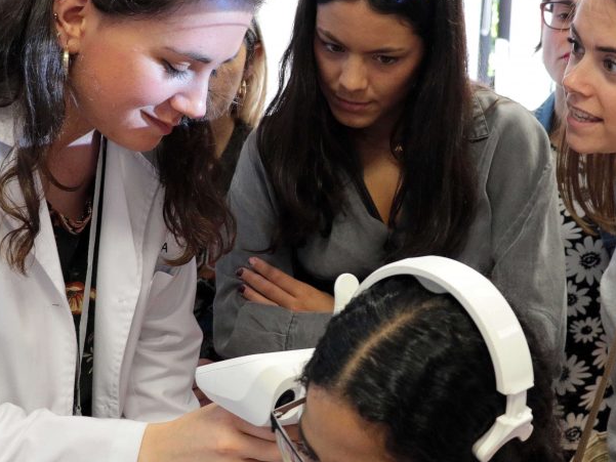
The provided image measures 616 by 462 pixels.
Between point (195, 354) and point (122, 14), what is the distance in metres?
0.56

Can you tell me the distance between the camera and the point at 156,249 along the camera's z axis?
4.27 ft

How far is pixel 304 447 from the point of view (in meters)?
0.96

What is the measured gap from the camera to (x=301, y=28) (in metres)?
1.44

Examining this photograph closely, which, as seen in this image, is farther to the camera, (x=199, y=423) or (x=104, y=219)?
(x=104, y=219)

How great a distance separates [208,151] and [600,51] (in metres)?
0.59

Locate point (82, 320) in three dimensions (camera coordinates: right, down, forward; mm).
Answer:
(-303, 120, 1228)

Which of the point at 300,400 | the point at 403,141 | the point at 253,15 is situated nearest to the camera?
the point at 300,400

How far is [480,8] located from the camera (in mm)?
7102

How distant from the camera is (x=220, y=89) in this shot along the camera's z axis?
66.5 inches

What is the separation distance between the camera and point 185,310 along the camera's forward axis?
1380 millimetres

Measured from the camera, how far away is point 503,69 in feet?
23.4

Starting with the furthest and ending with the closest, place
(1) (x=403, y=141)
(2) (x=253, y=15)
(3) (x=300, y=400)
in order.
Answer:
(1) (x=403, y=141) → (2) (x=253, y=15) → (3) (x=300, y=400)

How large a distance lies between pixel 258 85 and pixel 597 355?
1.00 meters

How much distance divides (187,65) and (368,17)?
34 cm

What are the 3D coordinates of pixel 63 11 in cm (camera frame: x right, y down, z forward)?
(-30, -27, 110)

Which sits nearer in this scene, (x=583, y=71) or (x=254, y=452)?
(x=254, y=452)

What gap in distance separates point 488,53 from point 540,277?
5.95m

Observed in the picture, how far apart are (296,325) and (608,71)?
0.59 metres

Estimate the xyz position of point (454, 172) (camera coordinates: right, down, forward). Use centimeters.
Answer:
(23, -9, 137)

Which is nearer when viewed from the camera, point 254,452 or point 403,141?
point 254,452

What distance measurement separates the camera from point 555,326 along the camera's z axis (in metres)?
1.35

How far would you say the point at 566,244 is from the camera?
1675 mm
